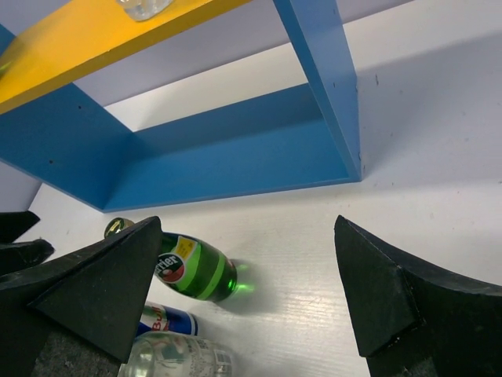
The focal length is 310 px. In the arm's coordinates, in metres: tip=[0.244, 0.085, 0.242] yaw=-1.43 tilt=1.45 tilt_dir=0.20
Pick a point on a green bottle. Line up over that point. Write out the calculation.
Green bottle: pixel (196, 271)
Going straight down, the gripper lands at: (357, 310)
Gap right in the image ≈ -0.151 m
Gap up in the image ≈ 0.039 m
Image right, in the arm's axes = (cos(yaw), sin(yaw)) = (cos(-1.43), sin(-1.43)) = (0.140, -0.990)
Image up, in the arm's axes = (-sin(yaw), cos(yaw)) = (0.990, 0.140)
Move = gap right × image right + gap up × image up = -0.151 × (0.140, -0.990) + 0.039 × (0.990, 0.140) = (0.017, 0.155) m
Target = tip + move = (0.244, 0.085) + (0.017, 0.155) = (0.261, 0.240) m
Length of the move = √(0.017² + 0.155²) = 0.156 m
Lined up already (within 0.02 m)? 0.156 ≥ 0.02, so no
